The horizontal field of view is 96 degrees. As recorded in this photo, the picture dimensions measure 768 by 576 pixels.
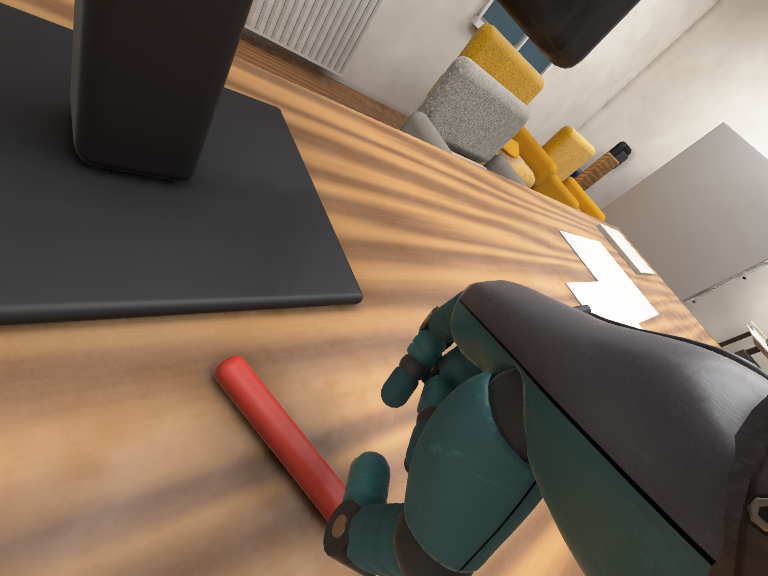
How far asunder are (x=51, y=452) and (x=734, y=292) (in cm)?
504.5

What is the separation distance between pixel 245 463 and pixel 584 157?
363.0cm

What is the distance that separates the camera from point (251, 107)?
331 millimetres

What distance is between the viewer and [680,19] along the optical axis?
3.616 m

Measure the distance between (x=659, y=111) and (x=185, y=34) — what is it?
17.506ft

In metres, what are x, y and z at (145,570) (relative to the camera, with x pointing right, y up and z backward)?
(-0.089, -0.106, -0.130)

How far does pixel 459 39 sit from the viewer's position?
2790 mm

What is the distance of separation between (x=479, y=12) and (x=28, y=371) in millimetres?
3399

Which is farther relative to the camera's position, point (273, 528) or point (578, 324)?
point (273, 528)

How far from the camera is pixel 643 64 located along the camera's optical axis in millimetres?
3995

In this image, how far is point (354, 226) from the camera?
343mm

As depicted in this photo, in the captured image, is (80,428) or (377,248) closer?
(80,428)

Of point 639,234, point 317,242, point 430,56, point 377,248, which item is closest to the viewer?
point 317,242

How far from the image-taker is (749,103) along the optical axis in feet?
11.362

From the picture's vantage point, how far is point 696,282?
3.016m

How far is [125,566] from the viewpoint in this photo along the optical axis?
128mm

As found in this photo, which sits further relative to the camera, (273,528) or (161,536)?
(273,528)

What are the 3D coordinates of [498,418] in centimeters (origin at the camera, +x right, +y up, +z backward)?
(2.5, -2.9, -7.6)

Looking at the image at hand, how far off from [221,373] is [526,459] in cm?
15.2

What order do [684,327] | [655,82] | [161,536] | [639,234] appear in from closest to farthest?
[161,536], [684,327], [639,234], [655,82]

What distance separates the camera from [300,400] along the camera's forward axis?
8.09 inches

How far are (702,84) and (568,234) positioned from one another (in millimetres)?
4530

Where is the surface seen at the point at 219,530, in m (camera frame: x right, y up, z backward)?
(-0.071, -0.104, -0.150)
